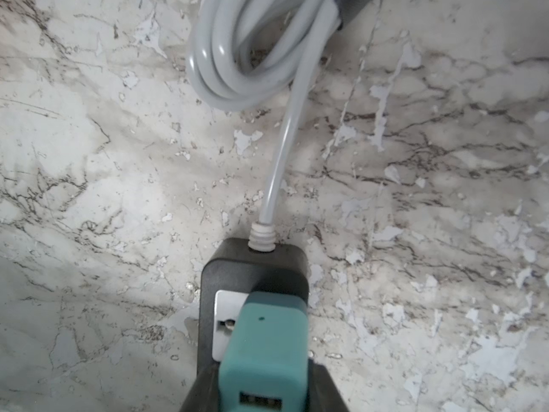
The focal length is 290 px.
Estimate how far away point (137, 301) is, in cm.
17.1
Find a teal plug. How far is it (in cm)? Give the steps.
Pixel: (264, 367)
Edge pixels: (218, 385), (307, 386)
Size in pixels = √((307 - 218)² + (386 - 385)²) = 89 px
Real size ≈ 2.4 cm
Distance from the camera = focal length · real size / size in pixels = 290 · 2.4 / 89 = 7.8 cm
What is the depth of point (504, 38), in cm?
12.5
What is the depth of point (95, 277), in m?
0.17
